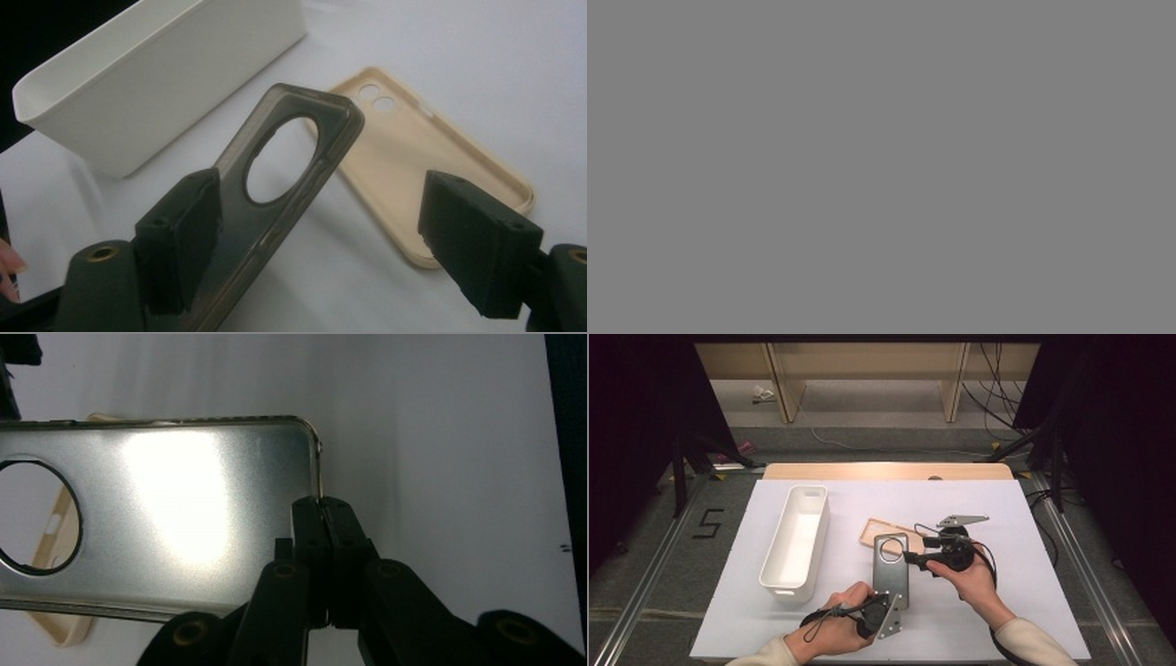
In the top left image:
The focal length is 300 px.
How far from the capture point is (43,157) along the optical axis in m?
0.36

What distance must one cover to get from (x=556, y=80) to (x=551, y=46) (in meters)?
0.04

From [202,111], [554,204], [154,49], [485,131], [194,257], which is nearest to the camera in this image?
[194,257]

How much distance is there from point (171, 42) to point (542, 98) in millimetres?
282

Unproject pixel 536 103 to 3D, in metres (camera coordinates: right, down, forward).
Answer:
(0.169, -0.044, 0.206)

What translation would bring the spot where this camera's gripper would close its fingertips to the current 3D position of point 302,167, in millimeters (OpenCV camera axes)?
(-1, -7, 122)

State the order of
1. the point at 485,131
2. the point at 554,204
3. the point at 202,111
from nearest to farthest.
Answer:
1. the point at 554,204
2. the point at 485,131
3. the point at 202,111

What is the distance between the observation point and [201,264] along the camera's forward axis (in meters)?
0.08

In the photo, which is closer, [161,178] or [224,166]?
[224,166]

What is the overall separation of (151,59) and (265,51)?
0.374 feet

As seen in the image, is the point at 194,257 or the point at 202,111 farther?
the point at 202,111

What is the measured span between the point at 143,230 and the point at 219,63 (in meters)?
0.25

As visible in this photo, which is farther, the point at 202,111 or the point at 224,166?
the point at 202,111

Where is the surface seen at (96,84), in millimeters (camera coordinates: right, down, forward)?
(-150, -63, 228)

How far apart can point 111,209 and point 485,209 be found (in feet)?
0.96

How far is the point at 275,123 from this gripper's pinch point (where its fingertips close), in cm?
6.2

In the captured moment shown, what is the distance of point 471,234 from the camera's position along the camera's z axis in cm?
7.6

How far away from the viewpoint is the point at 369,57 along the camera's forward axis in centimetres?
28.7

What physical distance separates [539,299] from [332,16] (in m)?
0.35

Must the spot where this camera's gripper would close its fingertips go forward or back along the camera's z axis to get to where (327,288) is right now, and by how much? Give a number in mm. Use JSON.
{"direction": "forward", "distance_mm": 66}

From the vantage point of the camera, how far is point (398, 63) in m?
0.27

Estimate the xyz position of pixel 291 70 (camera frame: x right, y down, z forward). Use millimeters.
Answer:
(-1, -101, 313)

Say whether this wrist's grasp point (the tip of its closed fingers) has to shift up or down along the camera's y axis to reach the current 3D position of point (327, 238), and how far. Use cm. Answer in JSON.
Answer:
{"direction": "down", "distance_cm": 3.9}

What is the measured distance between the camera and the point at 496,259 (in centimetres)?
6.8

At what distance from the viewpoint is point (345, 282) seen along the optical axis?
177mm

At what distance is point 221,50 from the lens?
0.28m

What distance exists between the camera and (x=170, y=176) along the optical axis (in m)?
0.28
